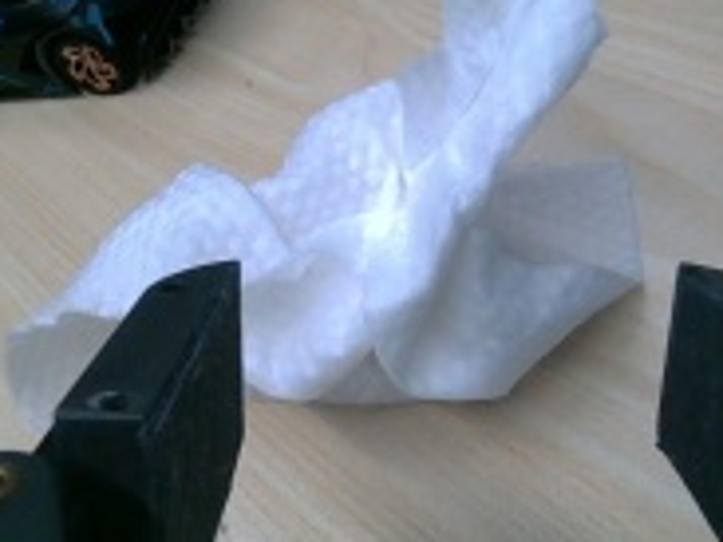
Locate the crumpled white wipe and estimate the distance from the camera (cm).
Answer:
(404, 219), 13.5 cm

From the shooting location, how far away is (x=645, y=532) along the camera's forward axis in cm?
13.2

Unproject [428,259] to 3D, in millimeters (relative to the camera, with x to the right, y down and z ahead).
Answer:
(10, -2, 130)

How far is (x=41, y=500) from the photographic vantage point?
6.3 centimetres

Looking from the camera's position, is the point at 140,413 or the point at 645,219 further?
the point at 645,219

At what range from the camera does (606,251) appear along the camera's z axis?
16.3 centimetres

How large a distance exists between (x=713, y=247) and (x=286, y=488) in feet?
0.295

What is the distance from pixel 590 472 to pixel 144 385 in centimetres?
9.0

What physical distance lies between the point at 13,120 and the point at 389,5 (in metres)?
0.120

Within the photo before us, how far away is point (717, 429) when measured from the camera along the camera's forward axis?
0.288 ft

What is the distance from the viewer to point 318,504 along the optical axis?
15.2 cm

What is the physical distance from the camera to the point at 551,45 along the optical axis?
124 mm

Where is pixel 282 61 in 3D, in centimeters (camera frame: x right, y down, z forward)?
(-2.2, -5.8, 23.7)

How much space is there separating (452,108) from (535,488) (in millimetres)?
63

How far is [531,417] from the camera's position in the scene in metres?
0.149

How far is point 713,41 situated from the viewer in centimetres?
18.9

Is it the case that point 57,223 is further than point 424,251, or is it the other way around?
point 57,223

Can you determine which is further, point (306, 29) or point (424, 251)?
point (306, 29)
